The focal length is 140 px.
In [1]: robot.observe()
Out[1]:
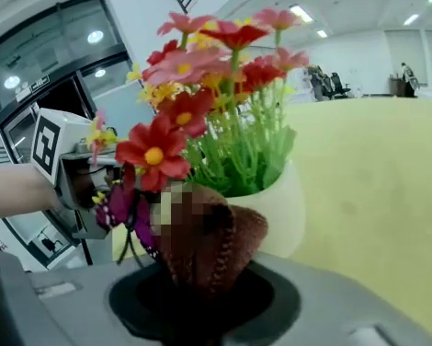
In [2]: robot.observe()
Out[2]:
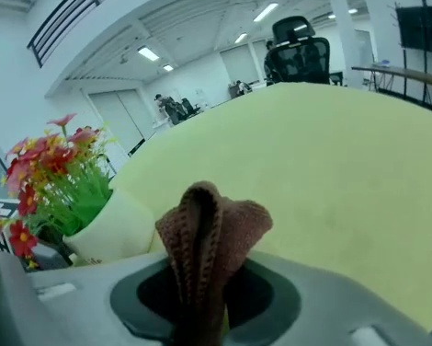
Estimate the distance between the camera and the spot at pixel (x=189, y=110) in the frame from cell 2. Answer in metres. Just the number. 6.4
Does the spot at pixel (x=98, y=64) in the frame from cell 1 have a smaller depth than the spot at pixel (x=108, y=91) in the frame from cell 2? Yes.
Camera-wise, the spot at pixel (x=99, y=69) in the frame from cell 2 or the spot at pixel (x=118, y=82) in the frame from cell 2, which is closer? spot at pixel (x=99, y=69) in the frame from cell 2
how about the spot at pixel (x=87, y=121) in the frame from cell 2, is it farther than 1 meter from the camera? Yes.
